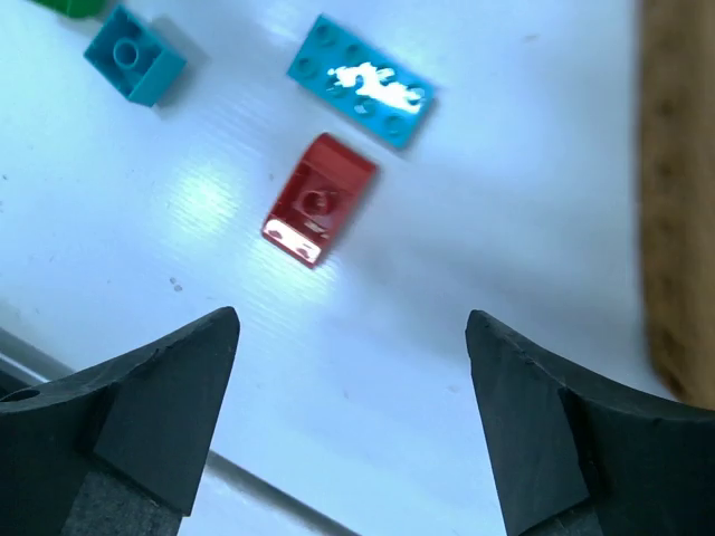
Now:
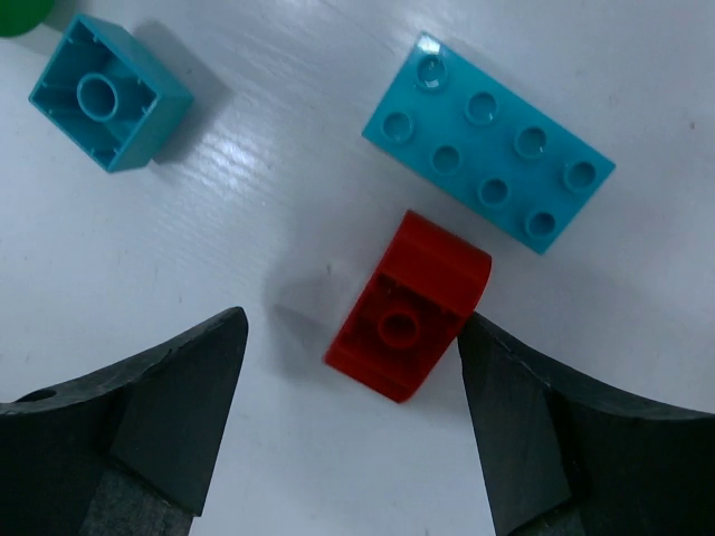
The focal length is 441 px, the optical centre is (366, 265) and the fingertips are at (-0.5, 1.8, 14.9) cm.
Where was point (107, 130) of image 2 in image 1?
[129, 78]
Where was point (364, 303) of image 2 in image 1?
[290, 183]
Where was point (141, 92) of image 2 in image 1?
[153, 52]
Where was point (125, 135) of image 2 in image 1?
[141, 77]
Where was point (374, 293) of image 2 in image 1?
[297, 176]
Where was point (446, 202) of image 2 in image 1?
[343, 125]
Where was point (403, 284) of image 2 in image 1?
[315, 169]
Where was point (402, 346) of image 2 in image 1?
[315, 215]
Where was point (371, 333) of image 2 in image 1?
[295, 206]
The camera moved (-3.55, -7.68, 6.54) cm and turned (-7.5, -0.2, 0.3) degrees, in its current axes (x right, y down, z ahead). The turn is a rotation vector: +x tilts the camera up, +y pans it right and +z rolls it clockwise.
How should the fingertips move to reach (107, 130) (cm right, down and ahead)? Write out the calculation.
Match in image 1: (129, 78)
Lens distortion: small
With the camera's turn undone = (129, 78) rotated by (7.5, 0.2, -0.3) degrees = (114, 7)
Shift in y = 7 - 130 = -123 px
Pixels from centre = 7 - 265 = -258 px
Depth = (focal length · move down - pixels from centre · move ahead) / shift = (441 · (-7.68) - (-258) · 6.54) / (-123) = (-3386.88 - (-1687.32)) / (-123) = -1699.56 / (-123) = 13.8 cm
Right of the camera = (x - centre x) · depth / focal length = (107 - 366) · 13.8 / 441 = -8.1 cm
Down from the camera = (y - centre y) · depth / focal length = (130 - 265) · 13.8 / 441 = -4.2 cm
Offset = (right, down, depth) - fingertips = (-8.1, -4.2, 13.8) - (-0.5, 1.8, 14.9) = (-7.6, -6.0, -1.1) cm
Between the fingers? no
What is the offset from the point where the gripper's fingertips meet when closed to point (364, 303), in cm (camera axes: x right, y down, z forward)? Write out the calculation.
Match in image 1: (290, 183)
Lens distortion: small
With the camera's turn undone = (290, 183) rotated by (7.5, 0.2, -0.3) degrees = (288, 122)
Shift in y = 122 - 303 = -181 px
Pixels from centre = 122 - 265 = -143 px
Depth = (focal length · move down - pixels from centre · move ahead) / shift = (441 · (-7.68) - (-143) · 6.54) / (-181) = (-3386.88 - (-935.22)) / (-181) = -2451.66 / (-181) = 13.5 cm
Right of the camera = (x - centre x) · depth / focal length = (364 - 366) · 13.5 / 441 = -0.1 cm
Down from the camera = (y - centre y) · depth / focal length = (303 - 265) · 13.5 / 441 = 1.2 cm
Offset = (right, down, depth) - fingertips = (-0.1, 1.2, 13.5) - (-0.5, 1.8, 14.9) = (0.4, -0.6, -1.4) cm
Between the fingers? maybe
